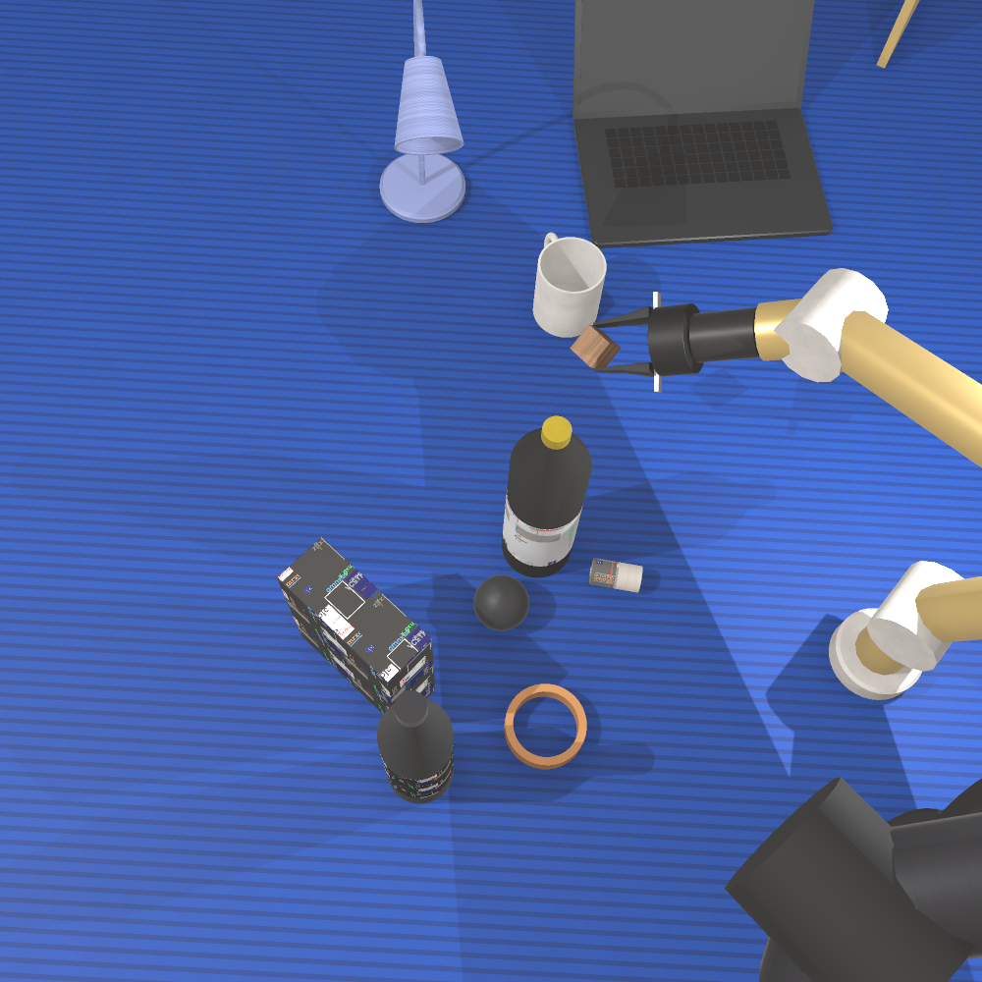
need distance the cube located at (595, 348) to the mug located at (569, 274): About 0.32 m, straight-line.
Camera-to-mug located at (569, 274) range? It's about 1.54 m away.
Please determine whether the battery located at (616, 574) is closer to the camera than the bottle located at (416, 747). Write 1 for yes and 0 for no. 0
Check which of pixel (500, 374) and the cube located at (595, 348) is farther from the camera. The farther one is pixel (500, 374).
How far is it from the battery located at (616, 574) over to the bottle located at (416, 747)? ~0.39 m
